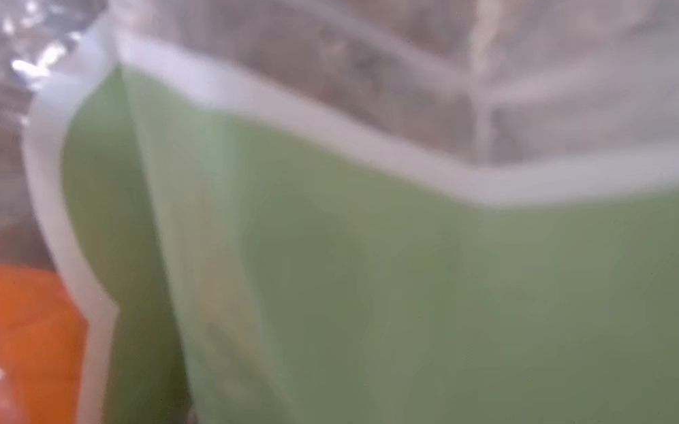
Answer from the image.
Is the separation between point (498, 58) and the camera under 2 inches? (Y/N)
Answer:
N
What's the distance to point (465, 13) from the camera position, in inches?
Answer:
Around 3.2 inches
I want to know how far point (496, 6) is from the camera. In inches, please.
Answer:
Around 3.2 inches
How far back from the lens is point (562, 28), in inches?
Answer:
Around 3.2 inches
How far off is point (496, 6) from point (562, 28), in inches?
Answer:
Around 0.5 inches
